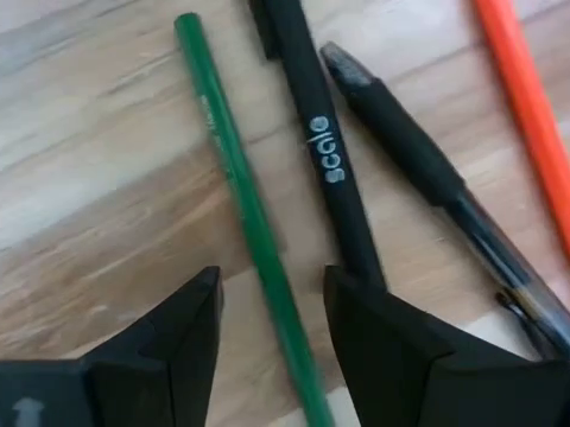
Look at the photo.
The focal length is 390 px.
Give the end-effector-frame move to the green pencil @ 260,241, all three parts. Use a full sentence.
The fingertips will meet the green pencil @ 260,241 after a gripper-frame move of 0.3 cm to the left, 1.1 cm up and 0.4 cm forward.
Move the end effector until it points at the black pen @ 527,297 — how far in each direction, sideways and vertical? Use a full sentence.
Centering the claw on the black pen @ 527,297 means moving it 7.6 cm to the right and 0.5 cm down.
